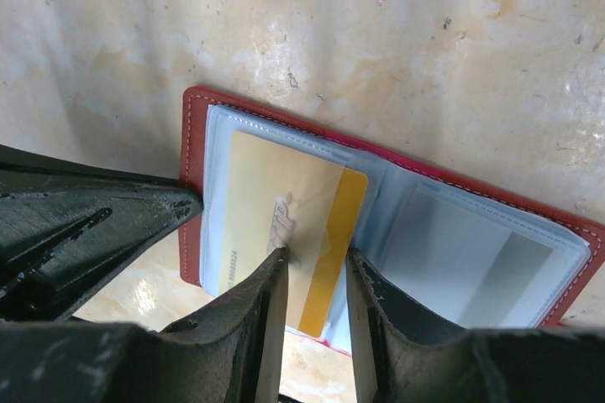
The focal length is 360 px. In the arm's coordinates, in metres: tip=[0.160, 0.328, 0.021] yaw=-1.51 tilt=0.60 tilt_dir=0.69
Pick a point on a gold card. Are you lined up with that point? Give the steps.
Gold card: pixel (296, 193)
Spot straight below the gripper: (317, 253)
Error right in the picture: about -0.007 m
Error up in the picture: about 0.026 m
Picture right, in the arm's axes = (cos(yaw), sin(yaw)) = (cos(-1.51), sin(-1.51)) = (0.061, -0.998)
Picture up, in the arm's axes = (-sin(yaw), cos(yaw)) = (0.998, 0.061)
Move = error right * picture right + error up * picture up = -0.007 * (0.061, -0.998) + 0.026 * (0.998, 0.061) = (0.026, 0.009) m
New position = tip + move = (0.160, 0.328) + (0.026, 0.009) = (0.186, 0.337) m
Length of the move = sqrt(0.026^2 + 0.009^2) = 0.028 m
Lined up (within 0.02 m)? 0.028 >= 0.02, so no
